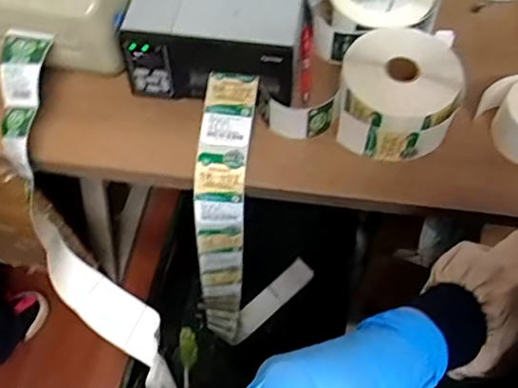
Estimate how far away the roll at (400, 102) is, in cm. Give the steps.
Endpoints: (398, 28), (398, 161)
True size ≈ 17.7 cm
Size in pixels = 161 - 28 = 133 px
Focal length ≈ 530 px
Distance from the camera = focal length · true size / size in pixels = 530 · 17.7 / 133 = 70.5 cm
